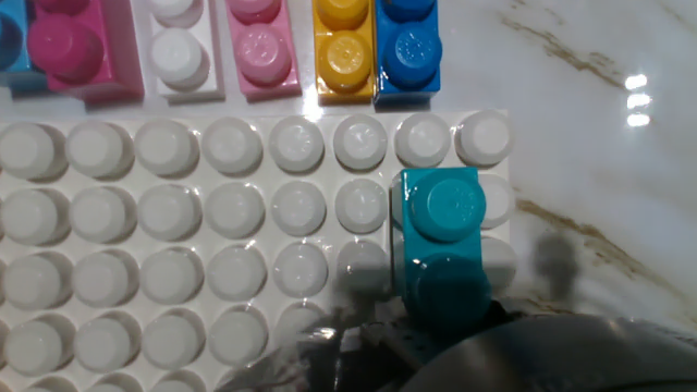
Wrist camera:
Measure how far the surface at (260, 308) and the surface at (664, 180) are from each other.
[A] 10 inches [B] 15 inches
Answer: A
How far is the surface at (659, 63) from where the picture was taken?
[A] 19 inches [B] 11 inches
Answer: B
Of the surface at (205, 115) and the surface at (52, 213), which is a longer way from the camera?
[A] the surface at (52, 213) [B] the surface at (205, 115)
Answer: B
